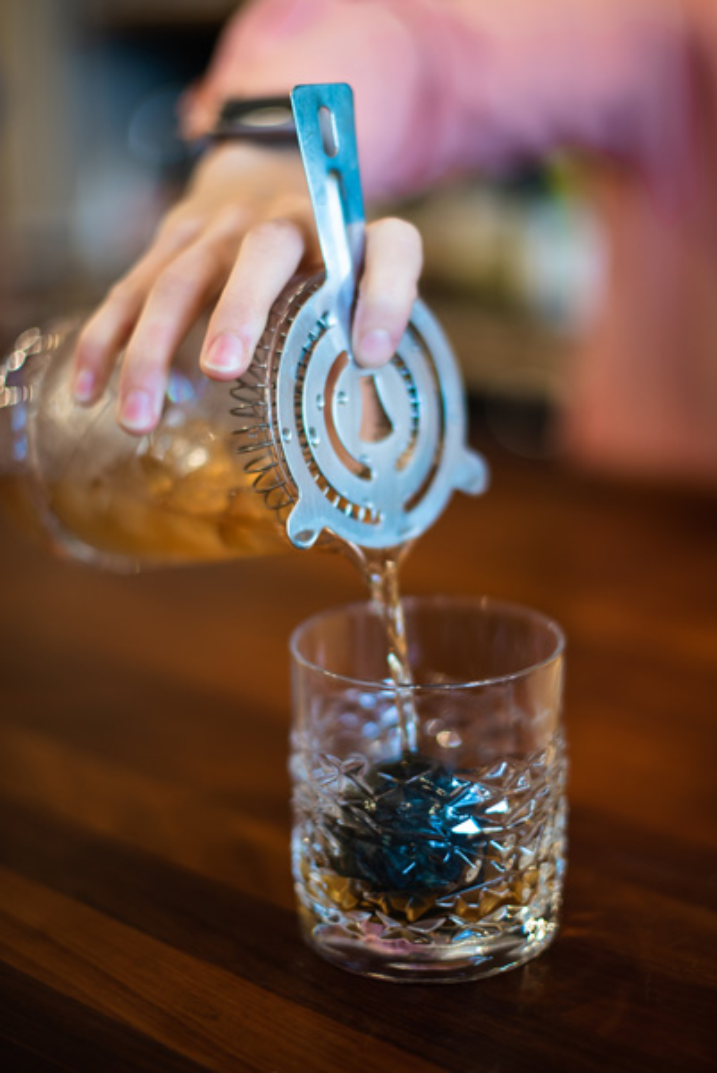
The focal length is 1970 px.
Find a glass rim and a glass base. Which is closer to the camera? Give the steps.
Glass rim: pixel (430, 598), depth: about 66.1 cm
Glass base: pixel (428, 954), depth: about 58.1 cm
Compare the depths: 58.1 < 66.1
Closer to the camera: glass base
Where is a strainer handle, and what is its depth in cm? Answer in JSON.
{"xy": [333, 185], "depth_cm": 61.7}
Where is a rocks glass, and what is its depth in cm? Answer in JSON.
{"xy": [435, 798], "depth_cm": 57.8}
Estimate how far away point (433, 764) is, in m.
0.584
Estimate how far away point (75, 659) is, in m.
0.833
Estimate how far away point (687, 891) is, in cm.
62.8
